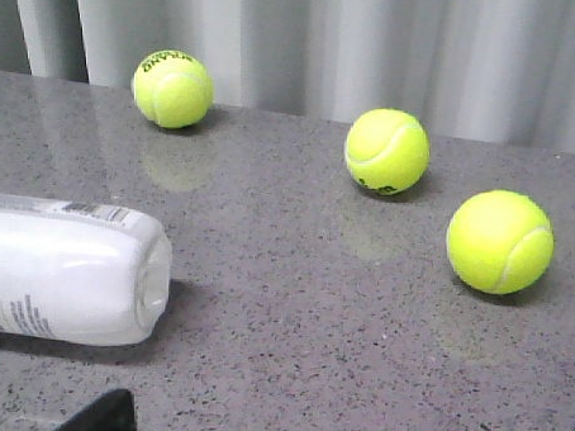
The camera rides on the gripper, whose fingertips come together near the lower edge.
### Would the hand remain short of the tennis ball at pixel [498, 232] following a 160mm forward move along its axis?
yes

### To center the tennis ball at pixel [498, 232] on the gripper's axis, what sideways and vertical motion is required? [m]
right by 0.088m; down by 0.050m

